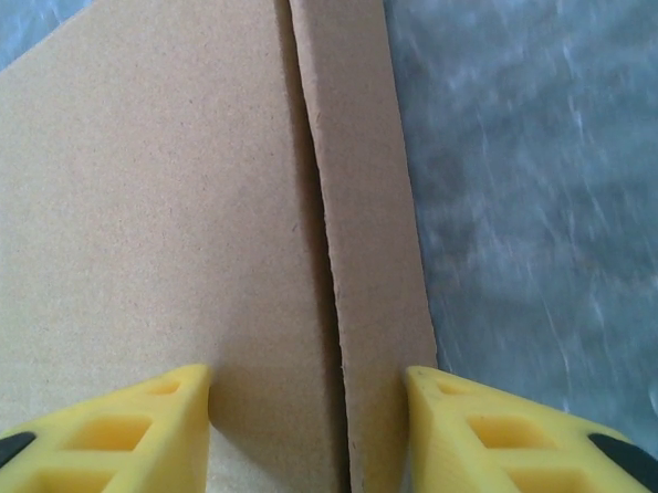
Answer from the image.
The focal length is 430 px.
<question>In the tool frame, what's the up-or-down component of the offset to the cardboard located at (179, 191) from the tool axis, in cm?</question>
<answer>up: 3.4 centimetres</answer>
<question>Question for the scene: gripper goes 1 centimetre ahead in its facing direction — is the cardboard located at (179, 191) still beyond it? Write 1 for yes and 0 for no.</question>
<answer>1</answer>
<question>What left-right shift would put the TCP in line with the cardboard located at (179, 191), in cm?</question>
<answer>left: 3.2 centimetres</answer>
